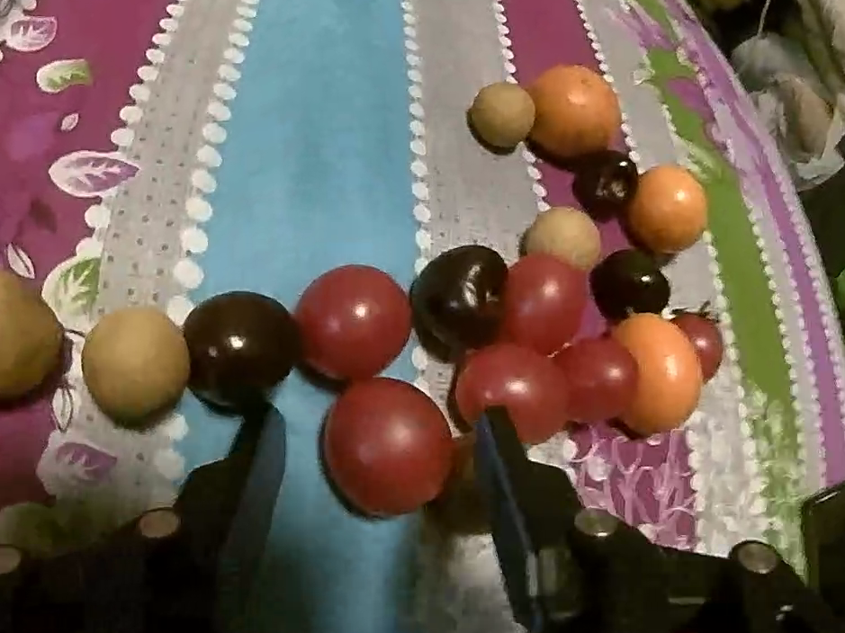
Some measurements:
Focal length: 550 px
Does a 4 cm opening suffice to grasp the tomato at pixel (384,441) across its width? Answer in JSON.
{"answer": true}
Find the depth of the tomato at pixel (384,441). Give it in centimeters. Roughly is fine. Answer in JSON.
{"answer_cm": 11}
